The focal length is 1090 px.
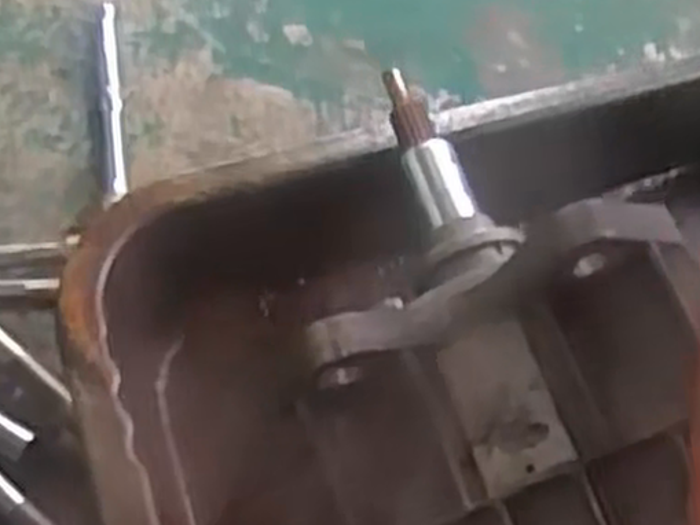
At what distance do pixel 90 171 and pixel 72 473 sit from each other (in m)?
0.19

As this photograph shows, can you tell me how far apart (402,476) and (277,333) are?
0.20 metres

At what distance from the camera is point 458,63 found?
2.315 feet

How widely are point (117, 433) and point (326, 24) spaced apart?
0.35 m

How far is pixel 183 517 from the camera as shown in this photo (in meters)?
0.54

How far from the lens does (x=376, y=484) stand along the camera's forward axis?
1.297ft

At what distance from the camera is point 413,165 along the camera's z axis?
49.9cm

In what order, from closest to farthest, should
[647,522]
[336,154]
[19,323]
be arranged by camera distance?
[647,522]
[336,154]
[19,323]

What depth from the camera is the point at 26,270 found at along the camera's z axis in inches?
23.72

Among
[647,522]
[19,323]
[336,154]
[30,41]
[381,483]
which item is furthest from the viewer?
[30,41]

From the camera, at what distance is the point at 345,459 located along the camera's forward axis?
15.94 inches

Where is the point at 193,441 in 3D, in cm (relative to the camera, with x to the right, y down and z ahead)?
(-8.1, 9.3, 56.8)

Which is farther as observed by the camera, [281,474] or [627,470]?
[281,474]

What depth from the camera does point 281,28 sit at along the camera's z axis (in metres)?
0.71

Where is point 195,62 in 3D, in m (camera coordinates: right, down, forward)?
(-0.096, -0.125, 0.693)

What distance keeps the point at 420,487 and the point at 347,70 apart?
0.37 metres

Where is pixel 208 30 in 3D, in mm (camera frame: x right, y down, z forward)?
(-90, -148, 709)

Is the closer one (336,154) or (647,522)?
(647,522)

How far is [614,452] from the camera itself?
36.9cm

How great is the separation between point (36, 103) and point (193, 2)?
12.1cm

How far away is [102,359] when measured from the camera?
1.565 ft

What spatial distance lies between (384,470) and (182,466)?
19.2 centimetres

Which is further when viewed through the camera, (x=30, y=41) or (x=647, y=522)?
(x=30, y=41)
